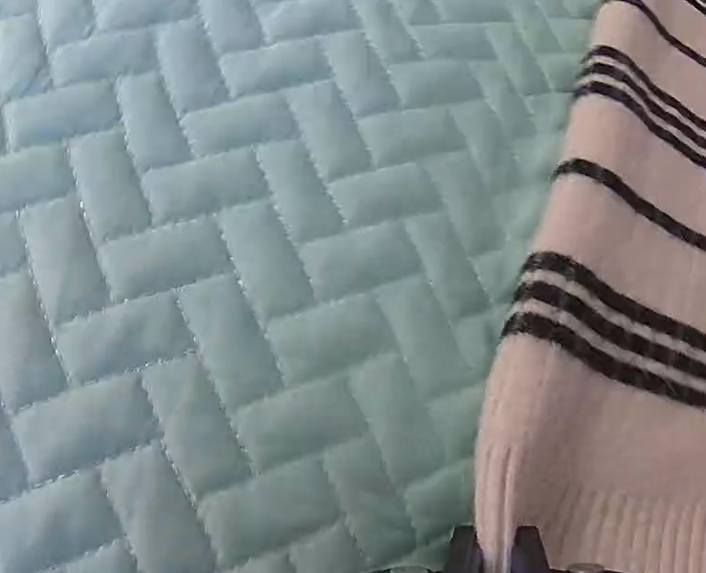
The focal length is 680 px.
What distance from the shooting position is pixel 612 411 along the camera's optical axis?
149 mm

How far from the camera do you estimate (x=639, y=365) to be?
6.12 inches

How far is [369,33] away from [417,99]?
0.086 feet

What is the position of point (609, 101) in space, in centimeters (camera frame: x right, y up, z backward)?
(7.4, 5.7, -18.7)

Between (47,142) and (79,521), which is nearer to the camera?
(79,521)

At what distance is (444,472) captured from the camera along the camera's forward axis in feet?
0.480

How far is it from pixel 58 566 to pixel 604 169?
0.538ft

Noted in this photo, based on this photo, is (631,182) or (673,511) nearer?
(673,511)

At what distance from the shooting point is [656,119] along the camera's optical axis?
7.59 inches

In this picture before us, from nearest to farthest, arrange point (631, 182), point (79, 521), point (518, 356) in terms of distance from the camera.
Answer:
point (79, 521) → point (518, 356) → point (631, 182)

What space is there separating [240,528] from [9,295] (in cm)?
6.9

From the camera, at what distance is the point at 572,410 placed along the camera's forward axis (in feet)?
0.477

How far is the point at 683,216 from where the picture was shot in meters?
0.181

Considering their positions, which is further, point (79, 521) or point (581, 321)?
point (581, 321)

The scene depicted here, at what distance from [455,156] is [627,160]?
50 millimetres

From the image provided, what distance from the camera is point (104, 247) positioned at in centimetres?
14.4

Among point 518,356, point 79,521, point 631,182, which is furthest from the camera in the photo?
point 631,182

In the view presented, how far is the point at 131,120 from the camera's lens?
15.7 cm

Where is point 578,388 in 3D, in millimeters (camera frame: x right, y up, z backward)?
(51, -23, -147)

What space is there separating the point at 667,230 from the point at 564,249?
0.040 meters

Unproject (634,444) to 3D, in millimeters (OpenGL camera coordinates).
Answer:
(66, -37, -148)

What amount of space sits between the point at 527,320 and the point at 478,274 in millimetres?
24

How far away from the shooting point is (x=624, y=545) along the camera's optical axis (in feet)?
0.450
